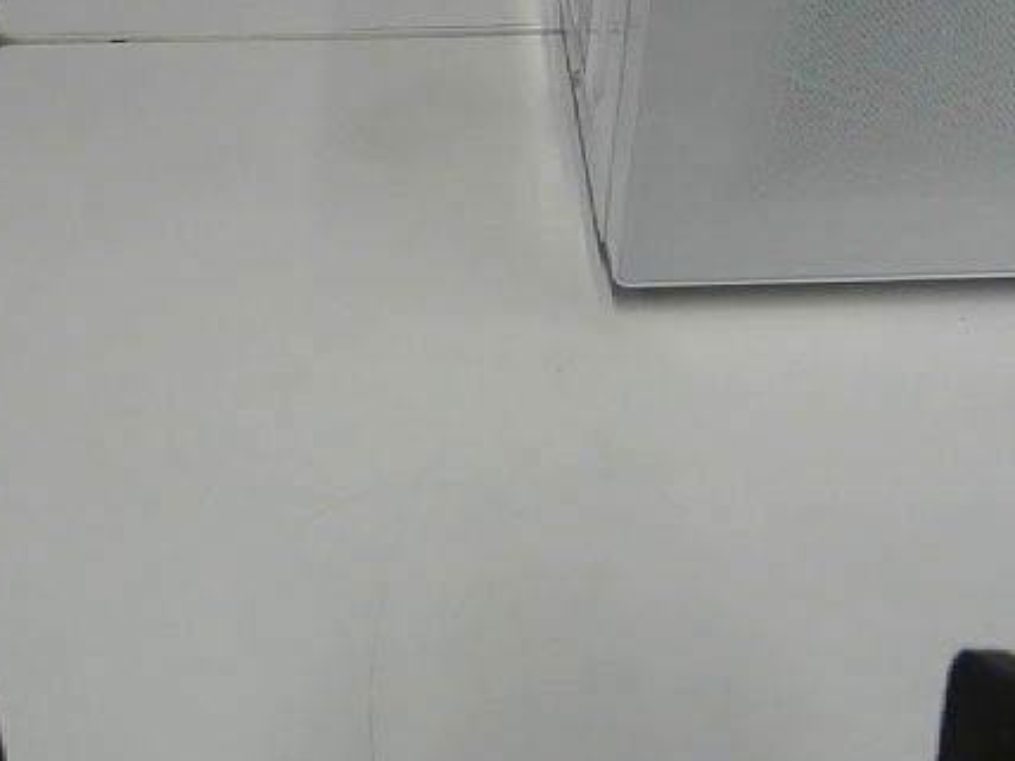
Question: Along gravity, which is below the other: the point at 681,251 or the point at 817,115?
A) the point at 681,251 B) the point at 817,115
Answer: A

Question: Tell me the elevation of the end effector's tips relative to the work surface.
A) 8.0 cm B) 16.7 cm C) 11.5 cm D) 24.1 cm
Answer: D

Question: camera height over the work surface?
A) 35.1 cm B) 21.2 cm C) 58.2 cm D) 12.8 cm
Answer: A

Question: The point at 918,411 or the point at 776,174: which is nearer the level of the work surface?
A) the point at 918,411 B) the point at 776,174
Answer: A

